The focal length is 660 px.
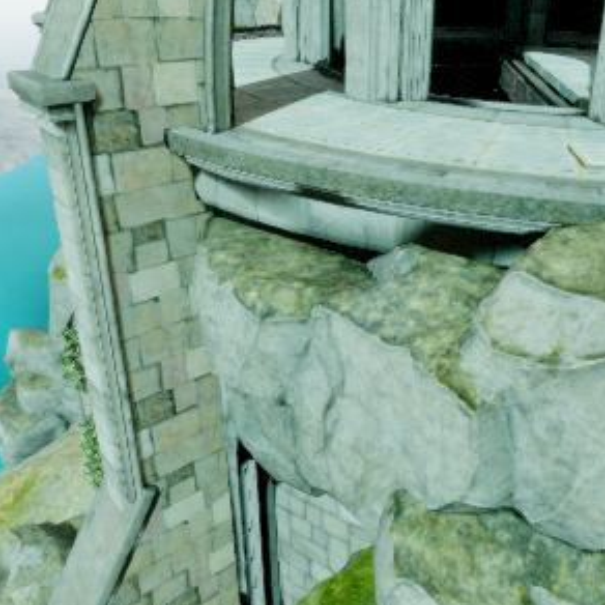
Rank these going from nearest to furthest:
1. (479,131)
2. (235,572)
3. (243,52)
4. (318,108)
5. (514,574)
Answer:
(514,574), (479,131), (318,108), (235,572), (243,52)

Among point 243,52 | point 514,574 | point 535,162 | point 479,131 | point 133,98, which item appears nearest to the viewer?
point 514,574

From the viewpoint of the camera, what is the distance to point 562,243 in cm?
472

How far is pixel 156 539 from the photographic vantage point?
29.5 ft

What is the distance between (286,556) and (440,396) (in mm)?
6398

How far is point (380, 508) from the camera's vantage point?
5.43 m

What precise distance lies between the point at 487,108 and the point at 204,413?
532cm

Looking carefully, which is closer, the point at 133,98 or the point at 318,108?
the point at 133,98

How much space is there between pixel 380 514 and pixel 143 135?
4256 mm

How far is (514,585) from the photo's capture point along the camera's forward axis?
4565 mm

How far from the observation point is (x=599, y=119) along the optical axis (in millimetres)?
7509

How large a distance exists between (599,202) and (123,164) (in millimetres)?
4534

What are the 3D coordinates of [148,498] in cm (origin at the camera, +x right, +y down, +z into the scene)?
(-178, 232, 852)

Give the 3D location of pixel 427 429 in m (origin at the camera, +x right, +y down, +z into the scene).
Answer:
(0.92, 0.90, 4.73)

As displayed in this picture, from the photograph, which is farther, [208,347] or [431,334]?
[208,347]

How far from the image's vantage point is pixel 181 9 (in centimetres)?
651

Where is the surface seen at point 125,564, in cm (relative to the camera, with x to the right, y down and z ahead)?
(-209, 318, 881)

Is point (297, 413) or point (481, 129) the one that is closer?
point (297, 413)

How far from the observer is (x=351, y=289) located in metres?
5.53

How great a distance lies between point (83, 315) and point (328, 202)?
10.2 feet

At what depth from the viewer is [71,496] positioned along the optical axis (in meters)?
22.2

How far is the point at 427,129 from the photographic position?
728 cm

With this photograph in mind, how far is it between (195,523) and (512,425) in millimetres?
5940
